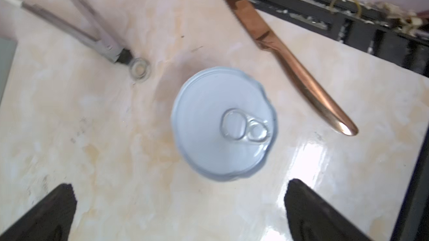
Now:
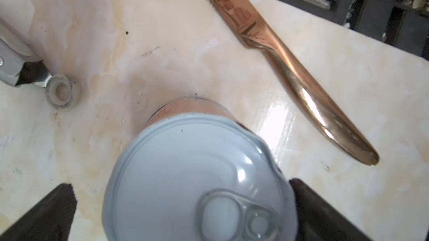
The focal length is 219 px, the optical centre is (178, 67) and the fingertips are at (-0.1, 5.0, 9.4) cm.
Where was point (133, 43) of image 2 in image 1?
[186, 43]
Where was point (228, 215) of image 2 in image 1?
[239, 124]
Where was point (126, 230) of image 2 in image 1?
[182, 131]
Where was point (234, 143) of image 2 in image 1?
[245, 85]
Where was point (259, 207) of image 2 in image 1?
[257, 121]
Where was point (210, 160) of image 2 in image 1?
[230, 94]
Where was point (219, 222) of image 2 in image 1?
[234, 127]
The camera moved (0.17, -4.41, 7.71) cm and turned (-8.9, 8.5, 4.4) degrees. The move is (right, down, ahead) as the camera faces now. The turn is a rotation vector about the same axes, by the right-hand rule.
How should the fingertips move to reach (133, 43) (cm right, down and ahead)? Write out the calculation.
Same point in image 1: (186, 43)
Lens distortion: small
With the camera's turn undone = (186, 43) rotated by (8.9, -8.5, -4.4) degrees = (150, 8)
Disparity in y = 8 - 43 = -35 px
Pixels from centre = 8 - 67 = -59 px
Depth = (focal length * move down - pixels from centre * move ahead) / disparity = (219 * (-4.41) - (-59) * 7.71) / (-35) = (-965.79 - (-454.89)) / (-35) = -510.9 / (-35) = 14.6 cm
Right of the camera = (x - centre x) * depth / focal length = (133 - 178) * 14.6 / 219 = -3.0 cm
Down from the camera = (y - centre y) * depth / focal length = (43 - 67) * 14.6 / 219 = -1.6 cm
Offset = (right, down, depth) - fingertips = (-3.0, -1.6, 14.6) - (-0.1, 5.0, 9.4) = (-2.9, -6.6, 5.2) cm
Between the fingers? no
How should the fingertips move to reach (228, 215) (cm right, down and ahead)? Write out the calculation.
Same point in image 1: (239, 124)
Lens distortion: small
With the camera's turn undone = (239, 124) rotated by (8.9, -8.5, -4.4) degrees = (207, 84)
Disparity in y = 84 - 215 = -131 px
Pixels from centre = 84 - 67 = 17 px
Depth = (focal length * move down - pixels from centre * move ahead) / disparity = (219 * (-4.41) - 17 * 7.71) / (-131) = (-965.79 - 131.07) / (-131) = -1096.86 / (-131) = 8.4 cm
Right of the camera: about 1.9 cm
Down from the camera: about 5.3 cm
Offset = (right, down, depth) - fingertips = (1.9, 5.3, 8.4) - (-0.1, 5.0, 9.4) = (2.0, 0.3, -1.0) cm
Between the fingers? yes
